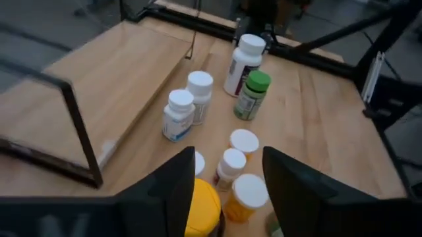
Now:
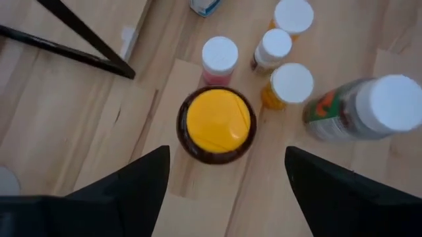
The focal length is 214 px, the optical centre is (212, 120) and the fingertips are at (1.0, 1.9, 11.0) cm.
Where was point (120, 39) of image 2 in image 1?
[100, 150]
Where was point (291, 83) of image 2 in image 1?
[250, 188]
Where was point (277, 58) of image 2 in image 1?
[236, 170]
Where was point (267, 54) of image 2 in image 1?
[228, 167]
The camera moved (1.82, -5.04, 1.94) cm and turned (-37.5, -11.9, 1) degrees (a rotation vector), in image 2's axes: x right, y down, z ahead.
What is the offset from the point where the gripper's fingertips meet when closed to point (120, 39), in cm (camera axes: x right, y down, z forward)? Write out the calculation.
Same point in image 1: (100, 150)
Lens distortion: small
With the camera's turn undone = (100, 150) rotated by (37.5, 11.9, -1) degrees = (142, 4)
Parallax in y = 4 - 39 = -35 px
Pixels from centre = 4 - 120 = -116 px
Depth = (focal length · move down - pixels from centre · move ahead) / parallax = (214 · (-5.04) - (-116) · 1.94) / (-35) = (-1078.56 - (-225.04)) / (-35) = -853.52 / (-35) = 24.4 cm
Right of the camera = (x - centre x) · depth / focal length = (120 - 212) · 24.4 / 214 = -10.5 cm
Down from the camera = (y - centre y) · depth / focal length = (39 - 120) · 24.4 / 214 = -9.2 cm
Offset = (right, down, depth) - fingertips = (-10.5, -9.2, 24.4) - (1.0, 1.9, 11.0) = (-11.5, -11.1, 13.4) cm
Would closing now pinch that exact spot? no
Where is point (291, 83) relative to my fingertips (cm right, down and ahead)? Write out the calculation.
Same point in image 1: (250, 188)
Lens distortion: small
With the camera's turn undone = (250, 188) rotated by (37.5, 11.9, -1) degrees = (301, 41)
Parallax in y = 41 - 83 = -42 px
Pixels from centre = 41 - 120 = -79 px
Depth = (focal length · move down - pixels from centre · move ahead) / parallax = (214 · (-5.04) - (-79) · 1.94) / (-42) = (-1078.56 - (-153.26)) / (-42) = -925.3 / (-42) = 22.0 cm
Right of the camera = (x - centre x) · depth / focal length = (291 - 212) · 22.0 / 214 = 8.1 cm
Down from the camera = (y - centre y) · depth / focal length = (83 - 120) · 22.0 / 214 = -3.8 cm
Offset = (right, down, depth) - fingertips = (8.1, -3.8, 22.0) - (1.0, 1.9, 11.0) = (7.1, -5.7, 11.0) cm
Would closing now pinch that exact spot? no
